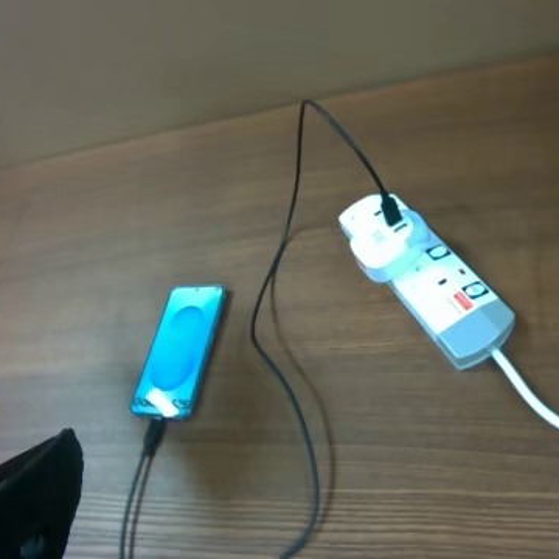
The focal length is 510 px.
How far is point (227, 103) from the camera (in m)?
0.719
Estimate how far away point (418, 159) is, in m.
0.579
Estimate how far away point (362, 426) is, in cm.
42.5
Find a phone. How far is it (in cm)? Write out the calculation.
Position in the image: (168, 385)
Endpoints: (159, 417), (197, 286)
Apparent size = sqrt((197 - 159)**2 + (417 - 286)**2) = 136 px
True size ~ 14.4 cm
Depth = focal length * true size / apparent size = 510 * 14.4 / 136 = 54.0 cm
